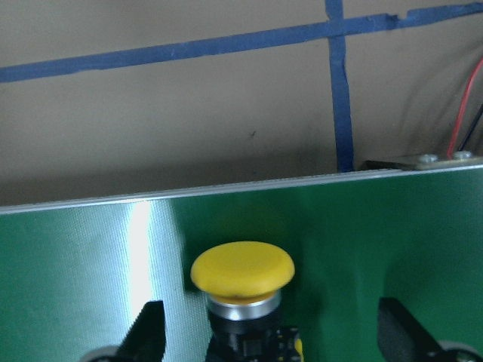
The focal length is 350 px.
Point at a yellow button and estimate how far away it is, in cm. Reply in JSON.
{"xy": [235, 271], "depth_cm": 13.7}
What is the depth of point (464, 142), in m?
0.211
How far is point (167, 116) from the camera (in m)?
0.226
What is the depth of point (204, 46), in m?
0.220
